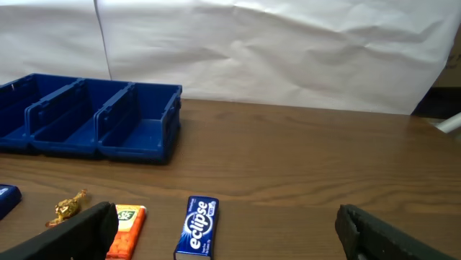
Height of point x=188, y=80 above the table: 6 centimetres
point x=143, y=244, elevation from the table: 0 centimetres
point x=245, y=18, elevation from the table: 20 centimetres
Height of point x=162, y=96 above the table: 6 centimetres
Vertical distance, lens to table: 24 centimetres
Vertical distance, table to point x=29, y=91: 6 centimetres
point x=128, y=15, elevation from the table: 19 centimetres
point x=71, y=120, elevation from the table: 3 centimetres
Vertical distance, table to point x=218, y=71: 8 centimetres
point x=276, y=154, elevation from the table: 0 centimetres
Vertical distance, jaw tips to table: 17 centimetres
